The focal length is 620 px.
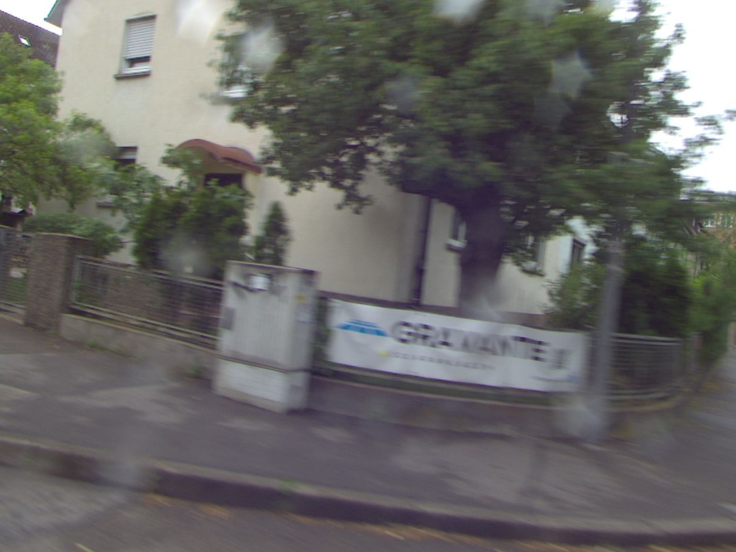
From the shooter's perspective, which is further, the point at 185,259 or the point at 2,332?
the point at 2,332

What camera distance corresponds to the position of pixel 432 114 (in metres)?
4.97

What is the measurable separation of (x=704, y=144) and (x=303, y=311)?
4794 millimetres

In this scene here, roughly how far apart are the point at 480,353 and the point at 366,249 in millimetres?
4550

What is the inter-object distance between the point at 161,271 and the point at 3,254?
3.28 meters

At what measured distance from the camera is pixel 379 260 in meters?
9.62

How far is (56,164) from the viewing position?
12429 mm

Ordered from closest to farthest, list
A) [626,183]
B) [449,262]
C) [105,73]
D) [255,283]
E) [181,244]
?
1. [626,183]
2. [255,283]
3. [181,244]
4. [449,262]
5. [105,73]

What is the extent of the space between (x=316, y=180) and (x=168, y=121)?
487cm

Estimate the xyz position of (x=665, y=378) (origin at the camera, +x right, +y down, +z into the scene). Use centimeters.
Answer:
(342, 113, 708)

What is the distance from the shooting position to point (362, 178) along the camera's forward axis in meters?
8.81

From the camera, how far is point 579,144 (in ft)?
19.3

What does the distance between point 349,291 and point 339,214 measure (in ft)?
4.07

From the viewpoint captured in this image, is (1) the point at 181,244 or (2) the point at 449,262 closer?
(1) the point at 181,244

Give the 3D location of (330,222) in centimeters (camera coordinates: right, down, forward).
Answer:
(-61, -85, 1019)

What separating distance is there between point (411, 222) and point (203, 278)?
12.9ft

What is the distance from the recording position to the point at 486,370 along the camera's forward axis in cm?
557

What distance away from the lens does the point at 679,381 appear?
25.6ft

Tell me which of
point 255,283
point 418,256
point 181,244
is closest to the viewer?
point 255,283

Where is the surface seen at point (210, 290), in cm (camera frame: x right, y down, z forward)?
(-173, 15, 686)

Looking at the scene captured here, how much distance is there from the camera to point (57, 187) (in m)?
11.9

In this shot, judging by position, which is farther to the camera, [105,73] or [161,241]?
[105,73]

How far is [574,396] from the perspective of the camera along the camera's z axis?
6.21 meters
